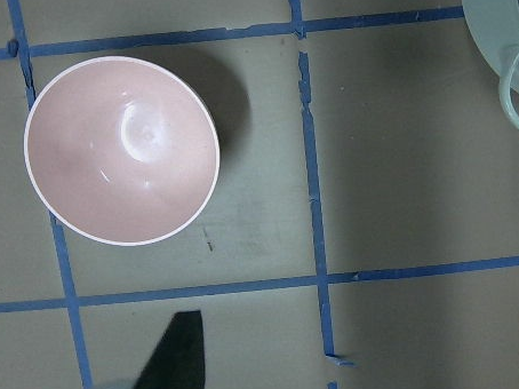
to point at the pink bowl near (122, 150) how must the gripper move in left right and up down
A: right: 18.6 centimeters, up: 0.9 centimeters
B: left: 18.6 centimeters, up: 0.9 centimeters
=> B: left: 18.6 centimeters, up: 0.9 centimeters
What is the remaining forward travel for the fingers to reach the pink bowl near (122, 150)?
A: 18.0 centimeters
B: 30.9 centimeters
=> B: 30.9 centimeters
